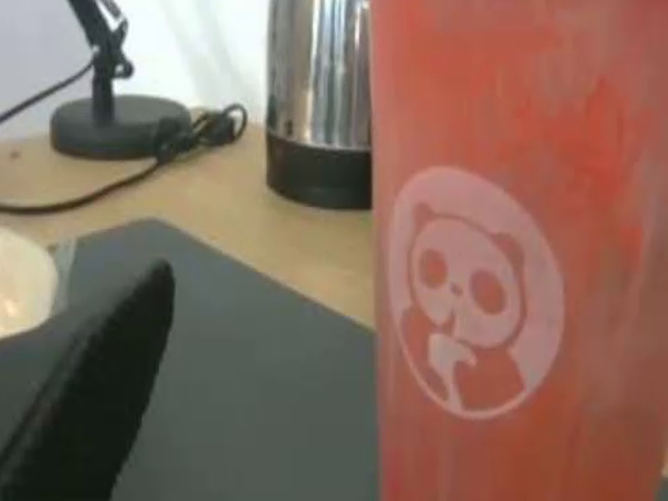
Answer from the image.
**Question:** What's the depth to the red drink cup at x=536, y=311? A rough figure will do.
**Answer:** 11 centimetres.

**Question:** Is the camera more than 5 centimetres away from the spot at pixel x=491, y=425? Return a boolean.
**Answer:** True

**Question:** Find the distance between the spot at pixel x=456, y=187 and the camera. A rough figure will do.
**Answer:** 11 centimetres.

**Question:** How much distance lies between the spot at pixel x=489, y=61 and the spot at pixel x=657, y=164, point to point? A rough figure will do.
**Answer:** 3 centimetres.

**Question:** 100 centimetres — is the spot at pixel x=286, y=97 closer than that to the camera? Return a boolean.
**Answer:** True

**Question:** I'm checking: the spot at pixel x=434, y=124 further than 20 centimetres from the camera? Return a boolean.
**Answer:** False

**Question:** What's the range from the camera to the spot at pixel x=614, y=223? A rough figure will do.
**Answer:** 10 centimetres.

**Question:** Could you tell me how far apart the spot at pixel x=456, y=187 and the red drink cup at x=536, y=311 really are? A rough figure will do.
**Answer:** 2 centimetres.

